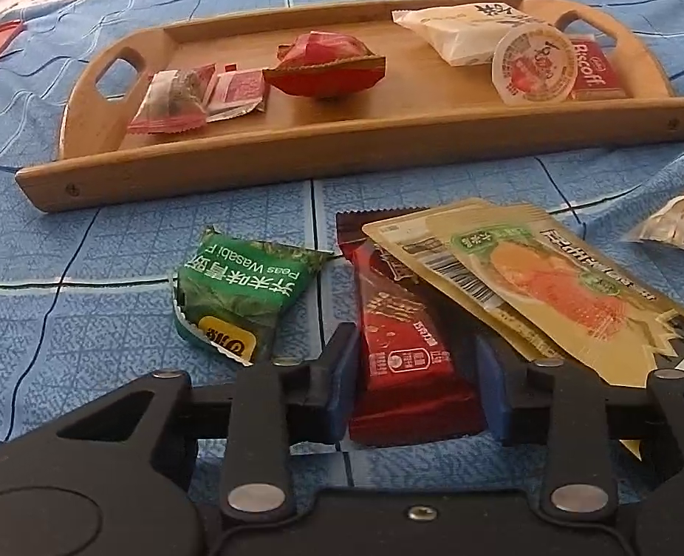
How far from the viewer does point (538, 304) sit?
0.149m

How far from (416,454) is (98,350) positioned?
0.380ft

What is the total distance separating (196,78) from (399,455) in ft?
0.858

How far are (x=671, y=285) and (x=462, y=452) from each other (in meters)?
0.106

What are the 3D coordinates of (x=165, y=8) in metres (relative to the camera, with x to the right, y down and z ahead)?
(-0.223, -0.311, 0.581)

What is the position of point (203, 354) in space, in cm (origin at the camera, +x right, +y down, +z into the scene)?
(-4.6, 2.6, 17.9)

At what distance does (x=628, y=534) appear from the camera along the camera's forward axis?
0.053 metres

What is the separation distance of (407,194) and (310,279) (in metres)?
0.069

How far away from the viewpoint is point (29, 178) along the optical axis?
0.244 meters

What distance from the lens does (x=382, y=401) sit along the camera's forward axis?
0.145 meters

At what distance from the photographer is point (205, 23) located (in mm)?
430

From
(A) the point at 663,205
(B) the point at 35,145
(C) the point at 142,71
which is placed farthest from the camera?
(C) the point at 142,71

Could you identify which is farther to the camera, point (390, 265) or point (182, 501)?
point (390, 265)

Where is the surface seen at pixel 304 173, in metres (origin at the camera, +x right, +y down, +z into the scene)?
(-0.018, -0.049, 0.256)

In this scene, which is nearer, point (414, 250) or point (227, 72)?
point (414, 250)

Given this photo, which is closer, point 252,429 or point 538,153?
point 252,429

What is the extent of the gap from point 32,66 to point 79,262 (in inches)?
14.80

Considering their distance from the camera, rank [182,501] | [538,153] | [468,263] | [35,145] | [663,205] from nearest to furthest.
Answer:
[182,501], [468,263], [663,205], [538,153], [35,145]

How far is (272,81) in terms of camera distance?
0.281m

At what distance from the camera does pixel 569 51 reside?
269mm

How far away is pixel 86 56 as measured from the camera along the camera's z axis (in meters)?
0.457

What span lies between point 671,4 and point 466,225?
0.503 metres

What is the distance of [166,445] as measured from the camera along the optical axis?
0.082 metres
